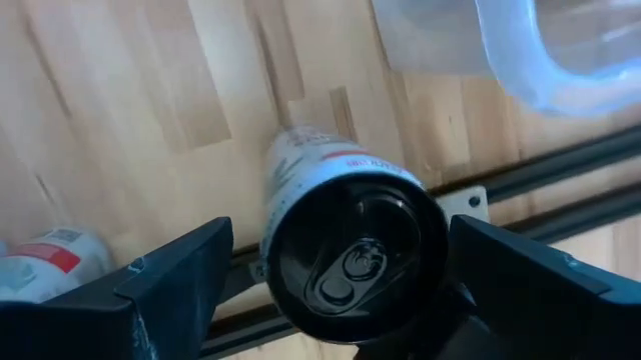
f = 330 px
With pixel columns counted from the left edge, is the white can at (58,261)'s column minus the centre column negative or positive?
Answer: negative
If the camera image were flipped horizontally, on which side of the white can at (58,261) would the black frame rail at (238,333) appear, left or right?
Answer: left
If the items were numbered upward starting from the bottom of the picture, which of the white can at (58,261) or the black frame rail at (238,333) gets the larger number?
Answer: the white can
